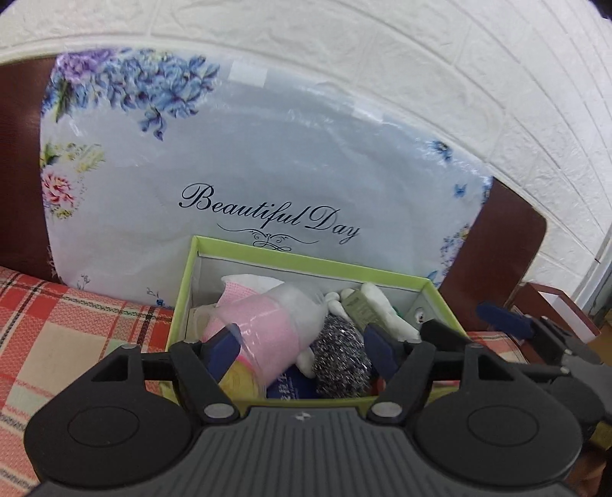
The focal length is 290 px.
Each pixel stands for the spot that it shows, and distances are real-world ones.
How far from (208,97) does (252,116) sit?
0.130 ft

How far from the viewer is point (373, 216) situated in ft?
0.904

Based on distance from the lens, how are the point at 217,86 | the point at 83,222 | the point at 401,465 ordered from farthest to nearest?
1. the point at 83,222
2. the point at 217,86
3. the point at 401,465

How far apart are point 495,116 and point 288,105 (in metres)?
0.256

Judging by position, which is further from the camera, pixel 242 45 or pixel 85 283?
pixel 85 283

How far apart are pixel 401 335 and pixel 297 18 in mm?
304

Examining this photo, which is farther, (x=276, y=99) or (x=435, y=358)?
(x=276, y=99)

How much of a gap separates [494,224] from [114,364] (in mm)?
410

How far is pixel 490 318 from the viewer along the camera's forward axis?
20.0cm

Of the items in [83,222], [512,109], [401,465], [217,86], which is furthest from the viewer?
[512,109]

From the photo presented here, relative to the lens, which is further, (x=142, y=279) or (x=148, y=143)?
(x=142, y=279)

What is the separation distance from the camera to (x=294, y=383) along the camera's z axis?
0.683 ft

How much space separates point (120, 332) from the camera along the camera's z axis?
0.232 metres

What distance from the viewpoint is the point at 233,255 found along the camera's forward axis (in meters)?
0.269

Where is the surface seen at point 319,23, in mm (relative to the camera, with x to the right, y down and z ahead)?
(15, -206, 185)

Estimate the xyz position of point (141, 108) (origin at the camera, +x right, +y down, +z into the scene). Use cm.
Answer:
(-12.9, -12.2, 17.9)

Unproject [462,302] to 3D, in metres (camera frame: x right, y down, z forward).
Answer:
(0.248, 0.067, 0.387)

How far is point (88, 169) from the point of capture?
0.627ft

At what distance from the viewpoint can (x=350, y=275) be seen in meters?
0.304

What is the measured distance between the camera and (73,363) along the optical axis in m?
0.181

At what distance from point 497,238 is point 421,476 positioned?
0.392 metres

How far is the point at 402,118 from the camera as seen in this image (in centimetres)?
23.8

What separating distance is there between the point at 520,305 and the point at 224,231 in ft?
1.785
